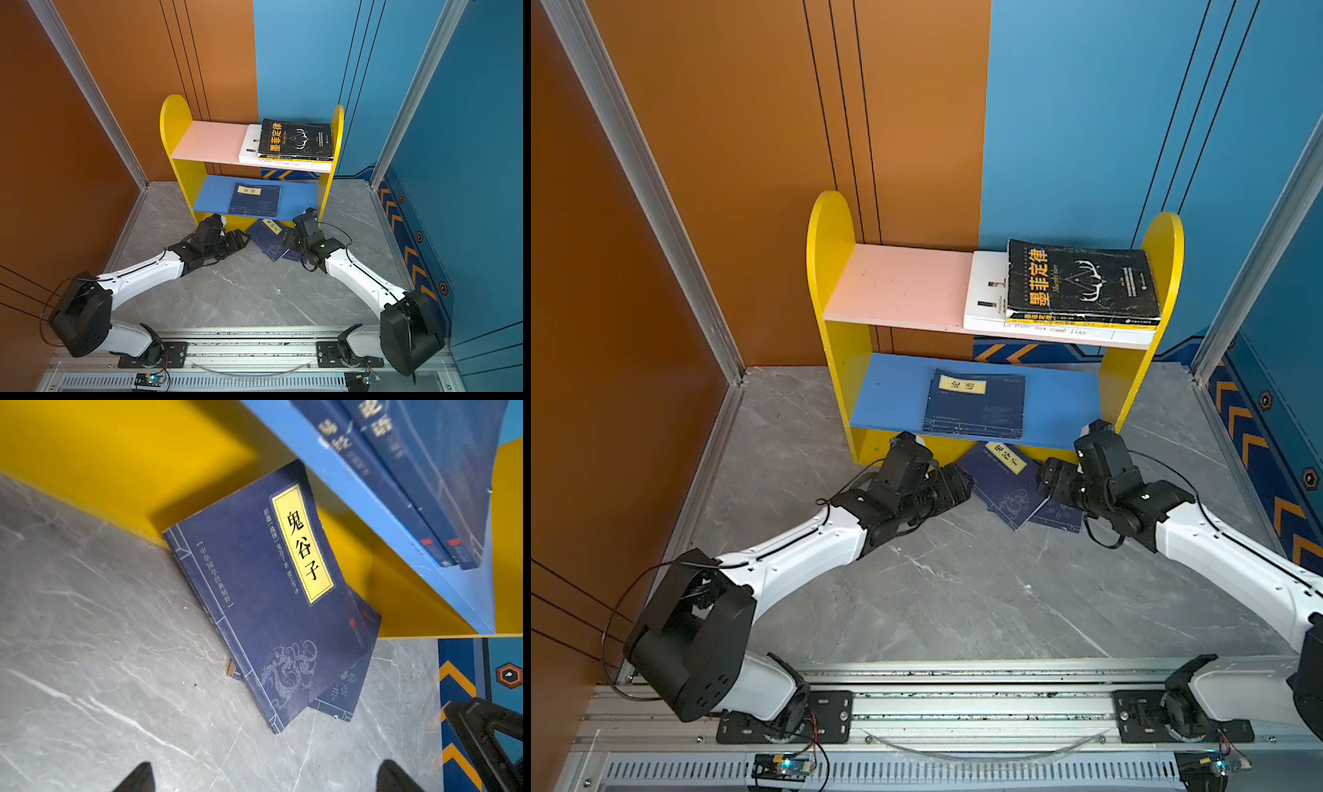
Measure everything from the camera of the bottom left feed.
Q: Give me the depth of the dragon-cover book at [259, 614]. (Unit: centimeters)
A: Its depth is about 22.7 centimeters.
